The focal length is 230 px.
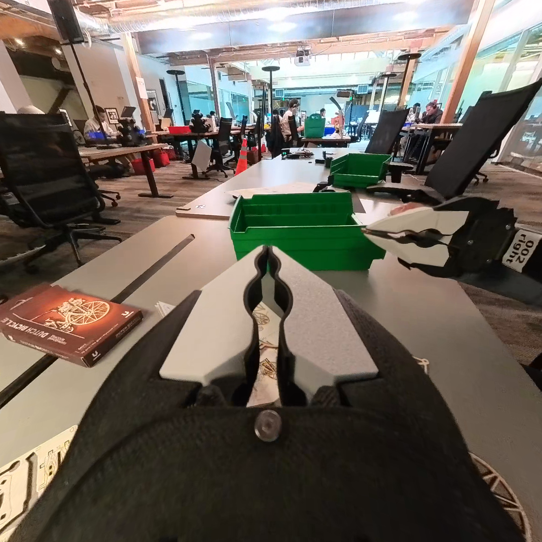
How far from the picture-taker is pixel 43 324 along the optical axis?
325mm

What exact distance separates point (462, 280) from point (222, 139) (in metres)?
4.877

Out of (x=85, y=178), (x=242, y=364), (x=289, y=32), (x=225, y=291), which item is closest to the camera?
(x=242, y=364)

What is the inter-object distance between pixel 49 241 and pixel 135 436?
2.606 metres

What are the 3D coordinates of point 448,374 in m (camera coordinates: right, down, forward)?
(0.212, 0.124, 0.271)

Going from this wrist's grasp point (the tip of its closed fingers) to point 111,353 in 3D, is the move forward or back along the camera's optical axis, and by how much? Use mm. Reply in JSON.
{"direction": "forward", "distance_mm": 154}

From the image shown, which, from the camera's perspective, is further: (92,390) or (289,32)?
(289,32)

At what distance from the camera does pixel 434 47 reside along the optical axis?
4974 millimetres

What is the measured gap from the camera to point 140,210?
2.915m

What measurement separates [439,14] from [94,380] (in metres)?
6.904

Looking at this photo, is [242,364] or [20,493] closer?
[242,364]

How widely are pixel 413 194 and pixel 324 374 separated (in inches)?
39.05

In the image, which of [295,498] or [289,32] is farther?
[289,32]

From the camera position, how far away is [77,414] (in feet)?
0.795

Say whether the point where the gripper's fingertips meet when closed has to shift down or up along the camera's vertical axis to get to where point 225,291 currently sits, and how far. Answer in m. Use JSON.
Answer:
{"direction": "down", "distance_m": 0.024}

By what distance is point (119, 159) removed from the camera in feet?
15.977

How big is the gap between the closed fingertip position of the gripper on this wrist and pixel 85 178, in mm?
2252

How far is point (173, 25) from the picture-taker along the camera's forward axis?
15.380 ft

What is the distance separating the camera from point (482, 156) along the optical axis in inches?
31.49

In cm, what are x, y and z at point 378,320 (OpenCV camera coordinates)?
(16.5, 7.5, 34.8)

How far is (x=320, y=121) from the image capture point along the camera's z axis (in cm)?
354.2

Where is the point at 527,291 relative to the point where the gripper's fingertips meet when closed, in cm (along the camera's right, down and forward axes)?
(33.6, 4.2, 14.6)

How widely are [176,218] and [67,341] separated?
0.507 m

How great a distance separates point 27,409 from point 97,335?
3.64 inches

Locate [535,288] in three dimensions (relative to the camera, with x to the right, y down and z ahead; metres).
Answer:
(0.338, 0.023, 0.291)

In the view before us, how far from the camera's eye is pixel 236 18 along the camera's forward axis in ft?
14.687

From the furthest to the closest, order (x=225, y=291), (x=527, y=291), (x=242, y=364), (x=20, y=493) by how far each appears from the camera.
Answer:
(x=527, y=291) > (x=20, y=493) > (x=225, y=291) > (x=242, y=364)
